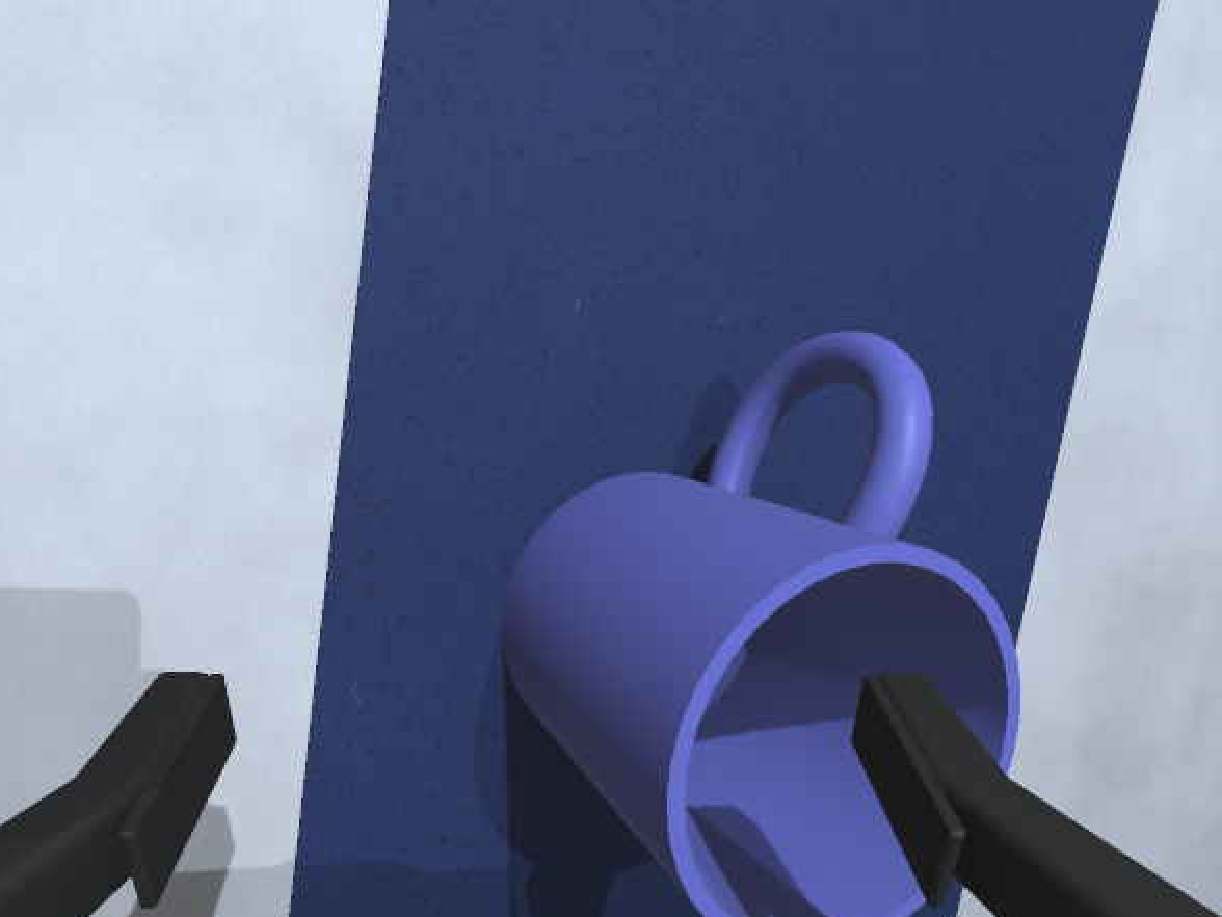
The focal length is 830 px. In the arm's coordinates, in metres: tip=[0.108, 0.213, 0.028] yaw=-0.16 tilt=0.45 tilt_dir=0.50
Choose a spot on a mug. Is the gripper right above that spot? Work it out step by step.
Mug: at (782, 714)
Spot straight below the gripper: (436, 583)
Gap right in the picture ≈ 0.076 m
Gap up in the picture ≈ -0.033 m
Picture right, in the arm's axes = (cos(yaw), sin(yaw)) = (cos(-0.16), sin(-0.16)) = (0.987, -0.159)
Picture up, in the arm's axes = (-sin(yaw), cos(yaw)) = (0.159, 0.987)
Move = gap right × picture right + gap up × picture up = 0.076 × (0.987, -0.159) + (-0.033) × (0.159, 0.987) = (0.070, -0.045) m
Goal = tip + move = (0.108, 0.213) + (0.070, -0.045) = (0.178, 0.168) m
Length of the move = √(0.070² + (-0.045)²) = 0.083 m
Lined up (within 0.02 m)? 0.083 ≥ 0.02, so no
